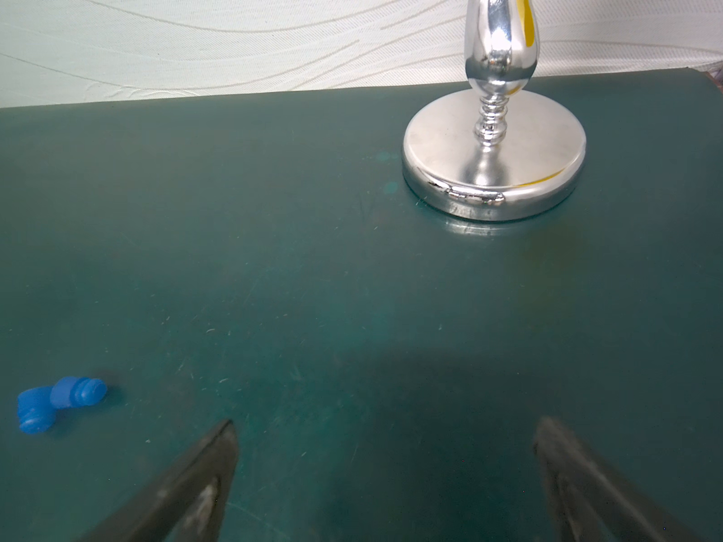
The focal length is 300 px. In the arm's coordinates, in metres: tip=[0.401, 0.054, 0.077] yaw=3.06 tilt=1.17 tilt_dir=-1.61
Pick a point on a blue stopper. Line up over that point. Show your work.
Blue stopper: at (37, 416)
Spot straight below the gripper: (399, 472)
Gap right in the image ≈ -0.197 m
Gap up in the image ≈ 0.024 m
Image right, in the arm's axes = (cos(yaw), sin(yaw)) = (cos(3.06), sin(3.06)) = (-0.997, 0.082)
Image up, in the arm's axes = (-sin(yaw), cos(yaw)) = (-0.082, -0.997)
Move = gap right * image right + gap up * image up = -0.197 * (-0.997, 0.082) + 0.024 * (-0.082, -0.997) = (0.194, -0.040) m
Goal = tip + move = (0.401, 0.054) + (0.194, -0.040) = (0.595, 0.014) m
Length of the move = sqrt(0.194^2 + (-0.040)^2) = 0.198 m
Already lined up (within 0.02 m)? 0.198 >= 0.02, so no
